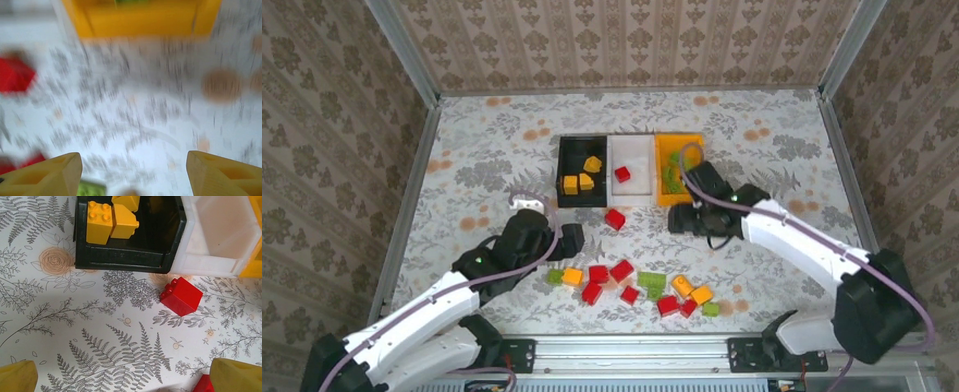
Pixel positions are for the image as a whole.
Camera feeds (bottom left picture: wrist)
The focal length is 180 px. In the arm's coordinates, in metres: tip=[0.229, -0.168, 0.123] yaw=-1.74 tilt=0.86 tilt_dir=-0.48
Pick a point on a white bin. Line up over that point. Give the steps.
White bin: pixel (212, 236)
Where the gripper would land: (90, 368)
Offset right in the image ≈ 0.197 m
Offset up in the image ≈ 0.209 m
Image right, in the arm's axes = (cos(yaw), sin(yaw)) = (cos(-1.74), sin(-1.74)) = (-0.168, -0.986)
Image up, in the arm's axes = (-sin(yaw), cos(yaw)) = (0.986, -0.168)
Move = offset right × image right + offset up × image up = 0.197 × (-0.168, -0.986) + 0.209 × (0.986, -0.168) = (0.173, -0.229) m
Target = tip + move = (0.229, -0.168) + (0.173, -0.229) = (0.402, -0.397) m
Distance to move = √(0.173² + (-0.229)²) = 0.287 m
Lined up already (within 0.02 m)? 0.287 ≥ 0.02, so no
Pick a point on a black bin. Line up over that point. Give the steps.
Black bin: pixel (123, 256)
Where the gripper would land: (90, 368)
Offset right in the image ≈ 0.026 m
Offset up in the image ≈ 0.121 m
Image right, in the arm's axes = (cos(yaw), sin(yaw)) = (cos(-1.74), sin(-1.74)) = (-0.168, -0.986)
Image up, in the arm's axes = (-sin(yaw), cos(yaw)) = (0.986, -0.168)
Move = offset right × image right + offset up × image up = 0.026 × (-0.168, -0.986) + 0.121 × (0.986, -0.168) = (0.115, -0.046) m
Target = tip + move = (0.229, -0.168) + (0.115, -0.046) = (0.344, -0.214) m
Distance to move = √(0.115² + (-0.046)²) = 0.124 m
Lined up already (within 0.02 m)? 0.124 ≥ 0.02, so no
